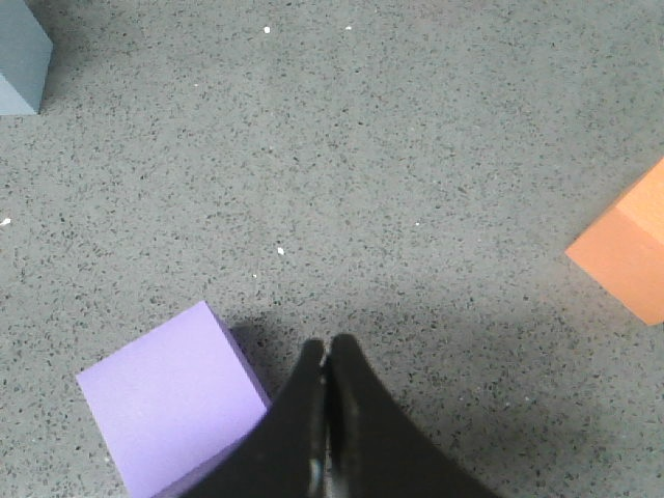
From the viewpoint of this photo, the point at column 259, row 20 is 0.369 m away.
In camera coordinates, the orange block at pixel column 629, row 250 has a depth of 0.255 m.
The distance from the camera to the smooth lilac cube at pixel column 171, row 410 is 0.210 m.
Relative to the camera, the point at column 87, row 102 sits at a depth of 0.342 m.
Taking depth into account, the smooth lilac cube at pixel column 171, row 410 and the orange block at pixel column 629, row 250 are 0.227 m apart.
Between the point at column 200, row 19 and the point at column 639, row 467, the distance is 0.384 m.
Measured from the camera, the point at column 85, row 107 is 0.340 m away.
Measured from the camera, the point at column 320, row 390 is 0.091 m away.
